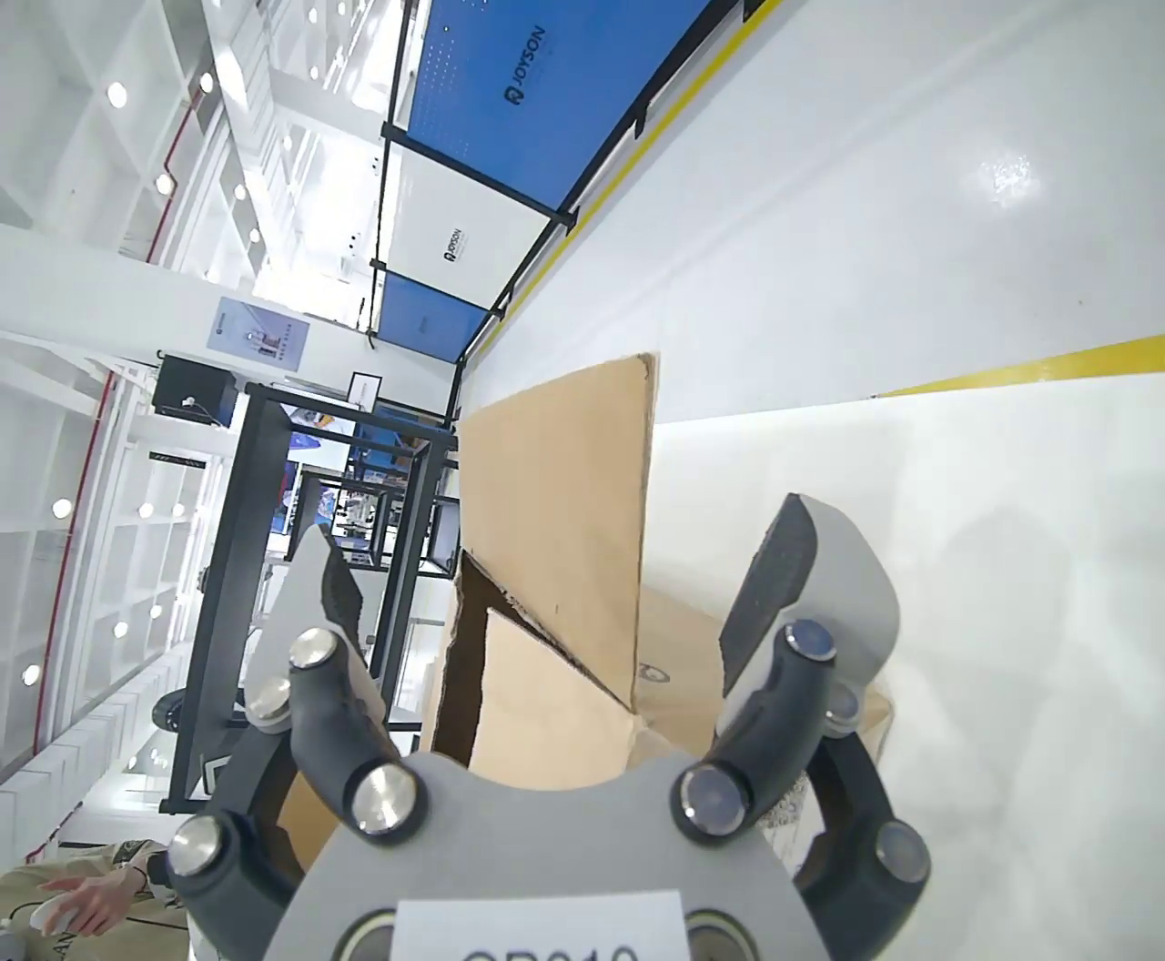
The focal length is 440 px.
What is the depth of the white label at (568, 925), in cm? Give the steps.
Physical span ≈ 3.3 cm
Edges: (395, 925), (684, 925)
Apparent span = 684 - 395 = 289 px
Depth = focal length * physical span / apparent span = 440 * 3.3 / 289 = 5.0 cm
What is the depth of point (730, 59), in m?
1.511
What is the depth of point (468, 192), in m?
2.635
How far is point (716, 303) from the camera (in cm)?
136.9
